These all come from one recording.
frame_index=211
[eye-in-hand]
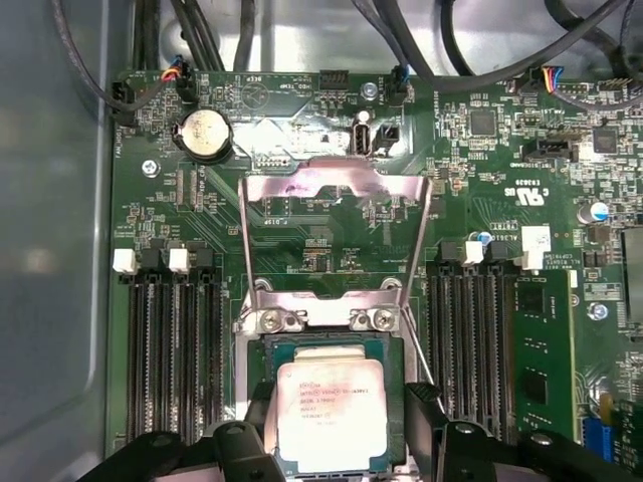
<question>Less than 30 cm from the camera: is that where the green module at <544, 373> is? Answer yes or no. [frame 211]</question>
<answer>yes</answer>
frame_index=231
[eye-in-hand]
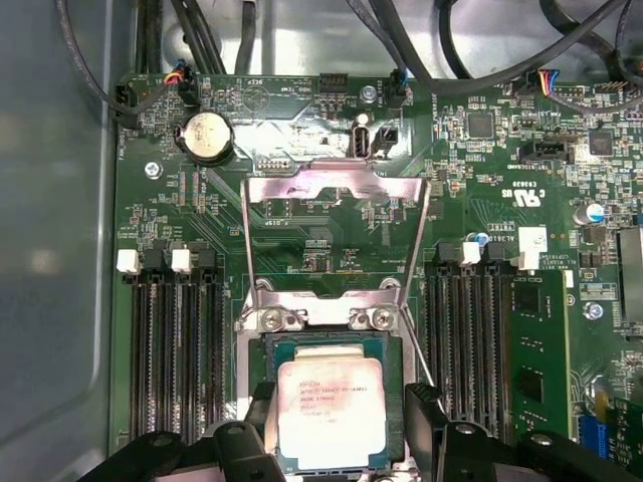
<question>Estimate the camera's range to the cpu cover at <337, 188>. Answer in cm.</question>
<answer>17.6</answer>
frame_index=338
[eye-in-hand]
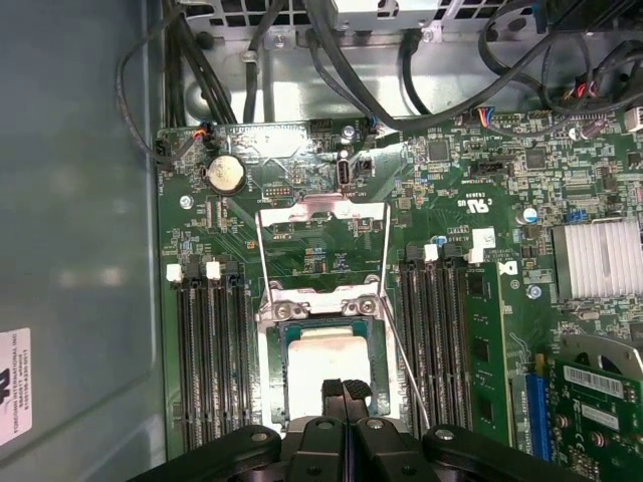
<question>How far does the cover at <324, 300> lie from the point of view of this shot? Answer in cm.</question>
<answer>21.8</answer>
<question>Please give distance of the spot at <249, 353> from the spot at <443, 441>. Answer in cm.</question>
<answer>13.8</answer>
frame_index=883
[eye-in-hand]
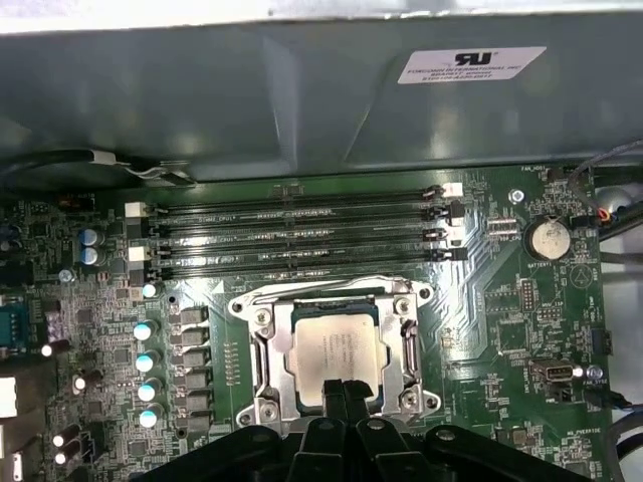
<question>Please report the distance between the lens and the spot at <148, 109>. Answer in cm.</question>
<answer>11.2</answer>
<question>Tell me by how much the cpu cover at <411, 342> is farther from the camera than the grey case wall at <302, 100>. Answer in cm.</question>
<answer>8.6</answer>
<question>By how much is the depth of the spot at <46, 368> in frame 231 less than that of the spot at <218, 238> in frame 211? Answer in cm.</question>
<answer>4.1</answer>
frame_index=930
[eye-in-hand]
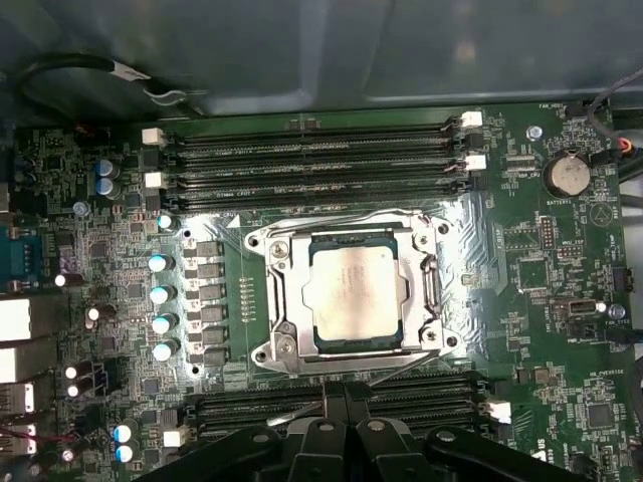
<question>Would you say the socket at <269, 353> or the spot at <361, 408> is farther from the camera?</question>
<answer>socket at <269, 353></answer>
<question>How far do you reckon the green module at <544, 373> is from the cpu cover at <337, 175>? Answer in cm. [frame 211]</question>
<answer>11.3</answer>
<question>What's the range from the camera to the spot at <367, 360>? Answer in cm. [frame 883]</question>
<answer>19.3</answer>
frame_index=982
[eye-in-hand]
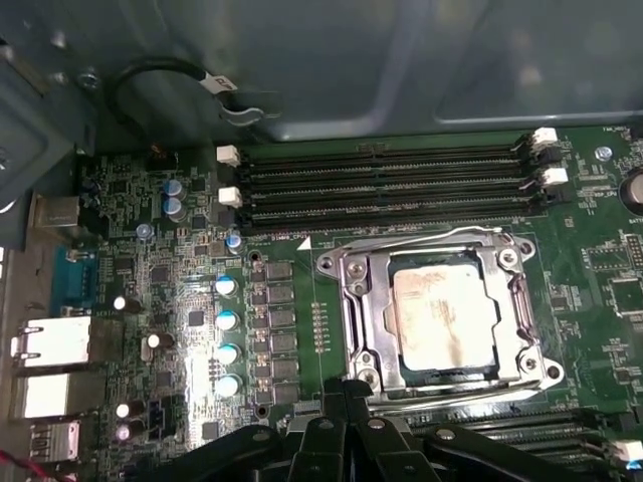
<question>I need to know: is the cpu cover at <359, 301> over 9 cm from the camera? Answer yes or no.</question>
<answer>yes</answer>
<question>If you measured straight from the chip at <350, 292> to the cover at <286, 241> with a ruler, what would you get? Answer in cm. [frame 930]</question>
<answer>3.9</answer>
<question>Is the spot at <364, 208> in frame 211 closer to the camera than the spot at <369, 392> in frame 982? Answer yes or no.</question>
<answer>no</answer>
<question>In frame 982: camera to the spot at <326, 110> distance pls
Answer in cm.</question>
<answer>18.2</answer>
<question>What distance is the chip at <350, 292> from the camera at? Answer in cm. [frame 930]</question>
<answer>18.8</answer>
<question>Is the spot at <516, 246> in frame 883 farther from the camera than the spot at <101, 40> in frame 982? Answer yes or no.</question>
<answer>yes</answer>
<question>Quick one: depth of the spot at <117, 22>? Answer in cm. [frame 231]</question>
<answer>17.6</answer>
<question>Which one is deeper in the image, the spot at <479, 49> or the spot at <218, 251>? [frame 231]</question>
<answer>spot at <479, 49></answer>
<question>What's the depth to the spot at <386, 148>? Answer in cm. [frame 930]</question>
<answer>19.7</answer>
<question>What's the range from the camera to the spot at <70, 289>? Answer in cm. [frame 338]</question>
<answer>14.1</answer>
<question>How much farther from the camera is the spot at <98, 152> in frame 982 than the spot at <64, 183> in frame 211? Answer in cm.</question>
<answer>5.3</answer>
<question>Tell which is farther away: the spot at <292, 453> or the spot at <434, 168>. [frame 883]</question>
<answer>spot at <434, 168></answer>
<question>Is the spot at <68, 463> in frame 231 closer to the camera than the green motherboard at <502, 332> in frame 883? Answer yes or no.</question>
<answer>yes</answer>
